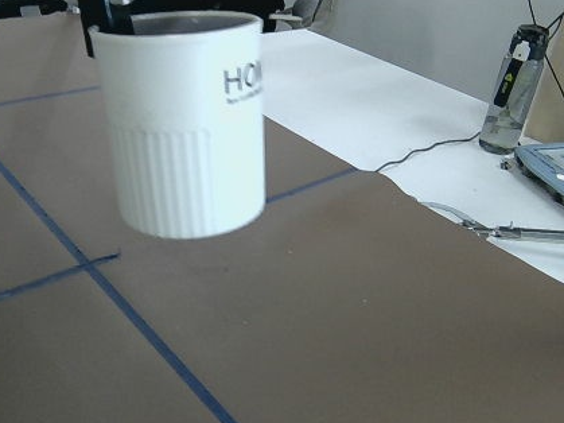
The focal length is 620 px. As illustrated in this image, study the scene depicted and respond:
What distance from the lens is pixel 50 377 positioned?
1.582 feet

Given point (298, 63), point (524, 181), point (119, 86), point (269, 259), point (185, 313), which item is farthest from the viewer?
point (298, 63)

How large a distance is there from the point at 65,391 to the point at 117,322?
83mm

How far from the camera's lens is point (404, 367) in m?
0.550

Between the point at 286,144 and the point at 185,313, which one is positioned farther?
the point at 286,144

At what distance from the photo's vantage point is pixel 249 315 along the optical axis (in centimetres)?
57.5

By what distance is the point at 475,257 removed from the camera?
705 mm

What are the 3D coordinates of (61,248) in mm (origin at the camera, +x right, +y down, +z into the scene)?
(-222, 37, 617)

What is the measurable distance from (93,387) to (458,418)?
0.285 metres

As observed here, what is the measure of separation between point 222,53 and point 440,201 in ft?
2.484

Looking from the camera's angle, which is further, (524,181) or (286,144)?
(524,181)

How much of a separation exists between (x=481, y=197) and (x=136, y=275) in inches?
26.01

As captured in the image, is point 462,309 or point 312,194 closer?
point 462,309

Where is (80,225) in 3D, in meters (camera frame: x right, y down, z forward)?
(-0.215, 0.015, 0.655)

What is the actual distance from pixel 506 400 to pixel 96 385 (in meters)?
0.331

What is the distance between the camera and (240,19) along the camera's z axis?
37.0cm

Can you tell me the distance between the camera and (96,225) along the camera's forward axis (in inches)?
25.94

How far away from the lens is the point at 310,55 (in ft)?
5.202

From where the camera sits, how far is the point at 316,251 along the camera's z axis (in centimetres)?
67.7

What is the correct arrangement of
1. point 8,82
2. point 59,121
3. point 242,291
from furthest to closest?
point 8,82
point 59,121
point 242,291

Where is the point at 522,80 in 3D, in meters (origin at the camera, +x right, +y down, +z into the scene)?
(0.427, -0.234, 1.119)

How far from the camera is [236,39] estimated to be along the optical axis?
13.10 inches

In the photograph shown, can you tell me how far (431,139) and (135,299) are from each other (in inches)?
32.08
